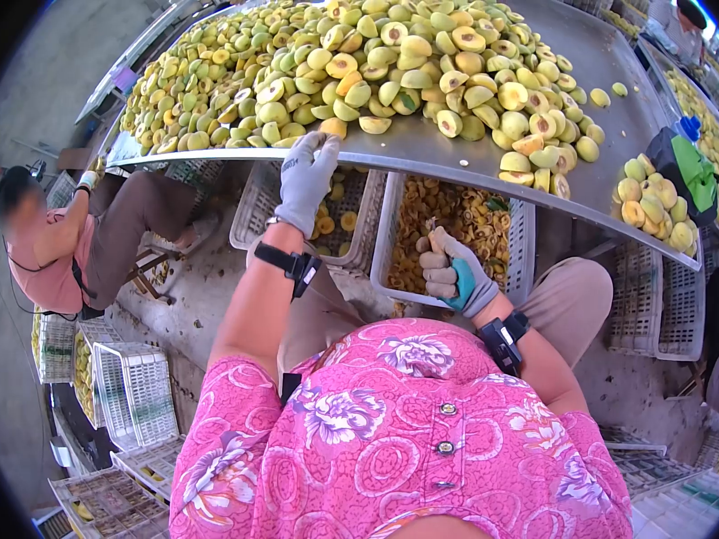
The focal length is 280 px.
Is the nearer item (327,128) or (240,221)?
(327,128)

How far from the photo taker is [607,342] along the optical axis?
0.694m

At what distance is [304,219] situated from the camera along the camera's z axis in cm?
37.5

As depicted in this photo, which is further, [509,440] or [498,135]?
[498,135]

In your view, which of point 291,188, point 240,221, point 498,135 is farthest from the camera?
point 240,221

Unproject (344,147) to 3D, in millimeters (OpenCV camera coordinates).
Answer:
(-35, -261, 549)

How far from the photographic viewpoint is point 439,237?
0.408 meters

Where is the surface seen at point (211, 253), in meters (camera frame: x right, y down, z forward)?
(-0.644, -0.071, 1.076)

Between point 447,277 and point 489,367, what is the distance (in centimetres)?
14.5

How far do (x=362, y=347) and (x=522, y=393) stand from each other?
7.86 inches

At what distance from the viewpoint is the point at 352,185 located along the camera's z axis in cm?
95.8

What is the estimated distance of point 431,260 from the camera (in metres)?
0.404

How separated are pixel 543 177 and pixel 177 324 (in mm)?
1395

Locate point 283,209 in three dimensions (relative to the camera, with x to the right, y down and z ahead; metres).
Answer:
(-0.105, -0.082, 0.364)

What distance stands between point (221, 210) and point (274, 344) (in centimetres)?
97.5

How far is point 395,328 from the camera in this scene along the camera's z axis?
356 millimetres

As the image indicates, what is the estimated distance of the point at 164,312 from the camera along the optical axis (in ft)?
3.475

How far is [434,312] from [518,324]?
19.88 inches

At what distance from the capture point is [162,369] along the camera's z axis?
99.9 centimetres

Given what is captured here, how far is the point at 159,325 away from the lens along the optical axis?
106.4 centimetres

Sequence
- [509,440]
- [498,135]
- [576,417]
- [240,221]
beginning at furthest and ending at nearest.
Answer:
1. [240,221]
2. [498,135]
3. [576,417]
4. [509,440]

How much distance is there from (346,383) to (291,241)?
20.7 centimetres

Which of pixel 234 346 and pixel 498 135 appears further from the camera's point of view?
pixel 498 135
